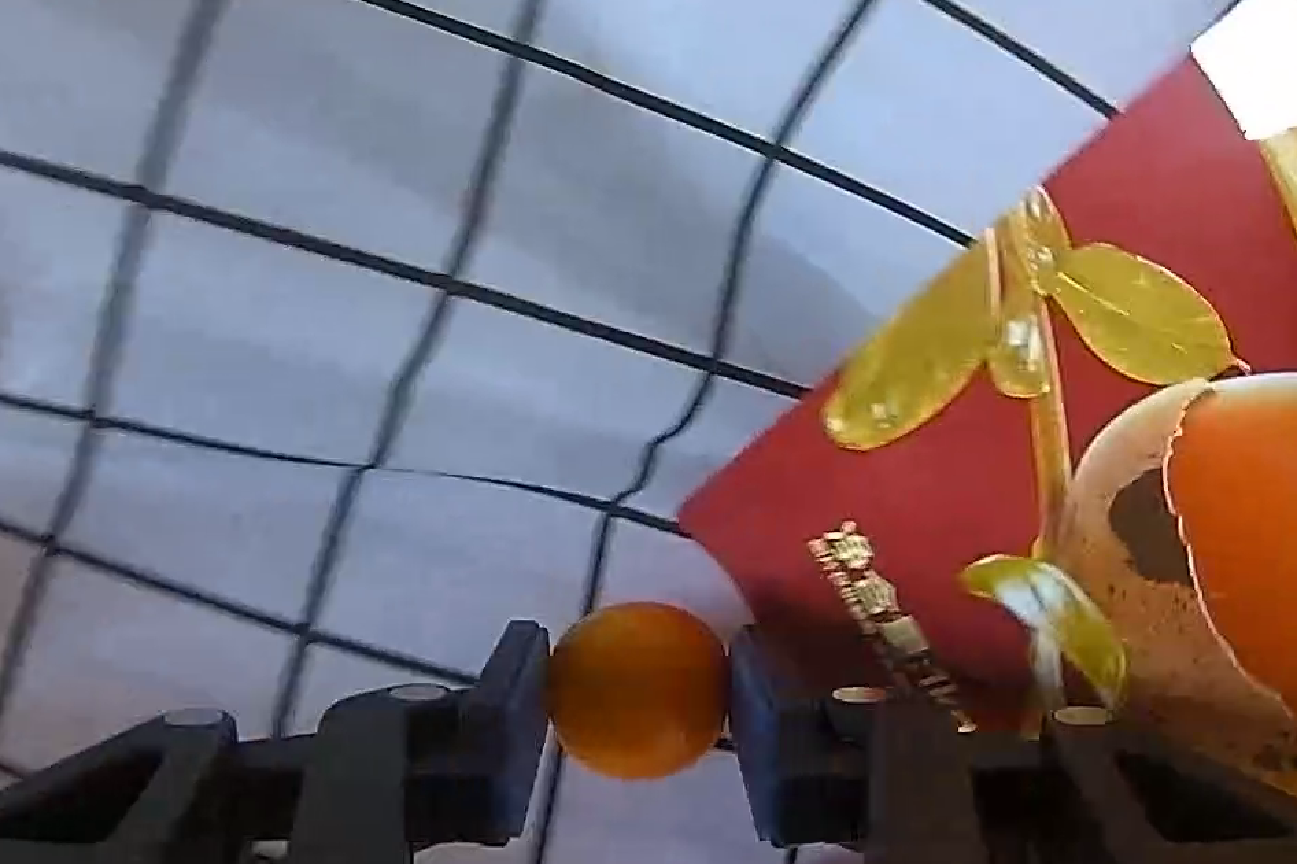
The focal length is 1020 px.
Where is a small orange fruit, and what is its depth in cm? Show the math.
Pixel: (640, 672)
Endpoints: (637, 602), (637, 778)
Size in the image = 778 - 602 = 176 px
Real size ≈ 2.5 cm
Distance from the camera = focal length * real size / size in the image = 1020 * 2.5 / 176 = 14.5 cm
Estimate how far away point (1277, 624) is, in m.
0.10
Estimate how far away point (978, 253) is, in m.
0.12
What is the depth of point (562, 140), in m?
0.16
